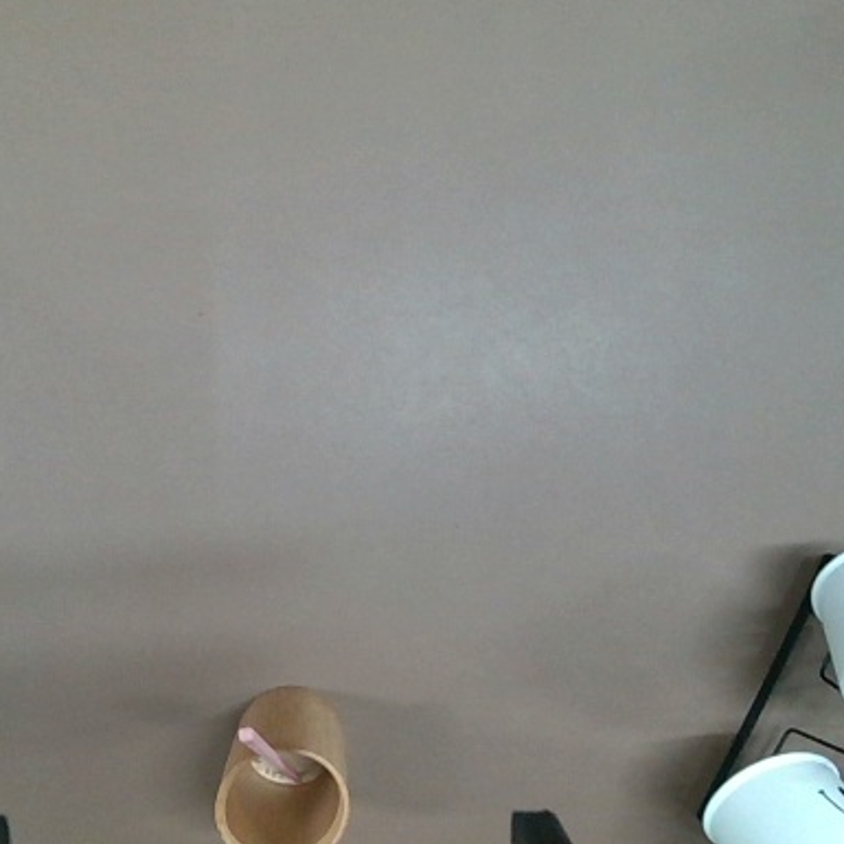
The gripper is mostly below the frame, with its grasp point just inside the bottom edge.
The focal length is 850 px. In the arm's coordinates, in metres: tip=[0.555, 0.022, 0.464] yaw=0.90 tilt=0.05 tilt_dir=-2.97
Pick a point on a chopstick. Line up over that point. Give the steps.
Chopstick: at (266, 750)
Going straight down, the gripper lands at: (323, 542)
Offset right in the picture ≈ -0.036 m
Offset up in the picture ≈ -0.125 m
Picture right, in the arm's axes = (cos(yaw), sin(yaw)) = (cos(0.90), sin(0.90)) = (0.622, 0.783)
Picture up, in the arm's axes = (-sin(yaw), cos(yaw)) = (-0.783, 0.622)
Move = offset right × picture right + offset up × picture up = -0.036 × (0.622, 0.783) + (-0.125) × (-0.783, 0.622) = (0.075, -0.106) m
New position = tip + move = (0.555, 0.022) + (0.075, -0.106) = (0.630, -0.084) m
Length of the move = √(0.075² + (-0.106)²) = 0.130 m
Already lined up (within 0.02 m)? 0.130 ≥ 0.02, so no
